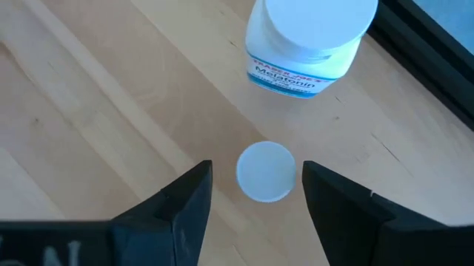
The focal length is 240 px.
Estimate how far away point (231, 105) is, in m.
0.160
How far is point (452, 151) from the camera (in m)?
0.145
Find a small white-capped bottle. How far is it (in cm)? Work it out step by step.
Location: (265, 171)
Endpoints: (265, 141), (265, 202)
Size in pixels = 202 − 141 = 61 px
Actual size ≈ 2.4 cm
Depth = focal length × actual size ÷ size in pixels = 240 × 2.4 ÷ 61 = 9.4 cm
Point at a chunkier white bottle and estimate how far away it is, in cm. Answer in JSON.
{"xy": [311, 41], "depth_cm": 8.0}
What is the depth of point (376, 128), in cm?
15.1
